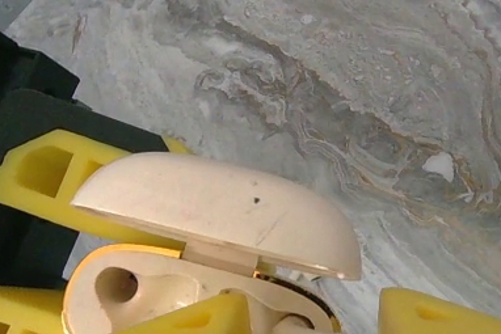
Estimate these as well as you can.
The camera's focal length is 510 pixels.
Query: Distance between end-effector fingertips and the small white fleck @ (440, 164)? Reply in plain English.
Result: 10.2in.
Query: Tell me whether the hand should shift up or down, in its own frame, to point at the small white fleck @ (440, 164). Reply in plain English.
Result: Shift down.
